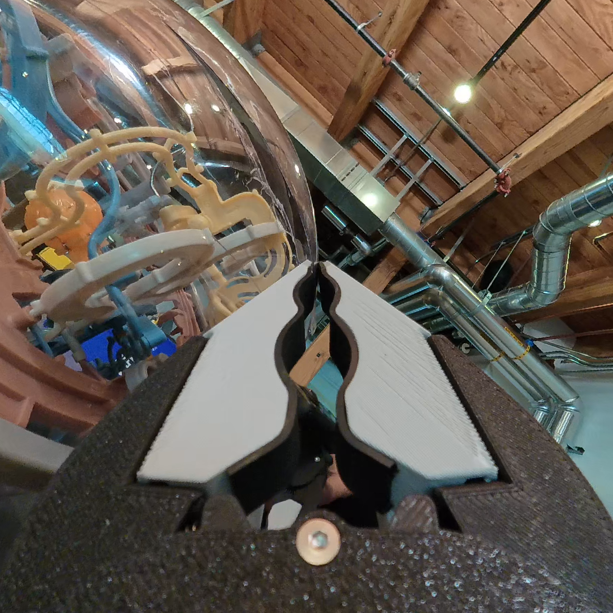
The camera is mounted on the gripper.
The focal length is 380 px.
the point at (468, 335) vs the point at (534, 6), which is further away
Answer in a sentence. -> It would be the point at (468, 335).
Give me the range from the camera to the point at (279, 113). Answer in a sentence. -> I'd say 2.96 m.
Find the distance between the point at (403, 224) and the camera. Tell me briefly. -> 3.11 m from the camera.
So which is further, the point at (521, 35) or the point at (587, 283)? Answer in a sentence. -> I think the point at (587, 283).
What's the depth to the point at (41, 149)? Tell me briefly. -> Maybe 0.12 m.
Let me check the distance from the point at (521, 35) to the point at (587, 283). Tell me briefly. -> Around 1.88 m.
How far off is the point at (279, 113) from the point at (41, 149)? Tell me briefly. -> Roughly 3.20 m.
